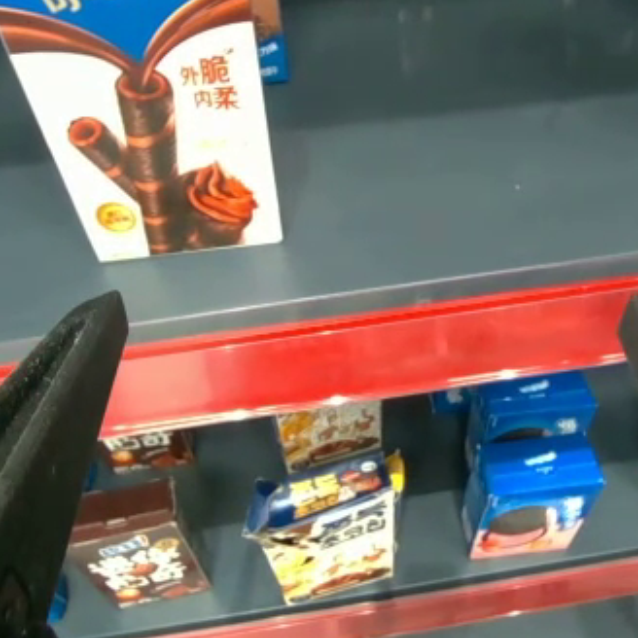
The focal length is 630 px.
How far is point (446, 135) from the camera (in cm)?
30.5
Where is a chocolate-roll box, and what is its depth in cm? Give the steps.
Pixel: (135, 61)
Edges: (41, 128), (261, 101)
Apparent span = √((261 - 41)² + (128 - 101)²) = 222 px
Actual span ≈ 7.8 cm
Distance from the camera = focal length · actual span / apparent span = 630 · 7.8 / 222 = 22.1 cm
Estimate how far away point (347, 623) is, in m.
0.559
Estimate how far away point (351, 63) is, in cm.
35.4
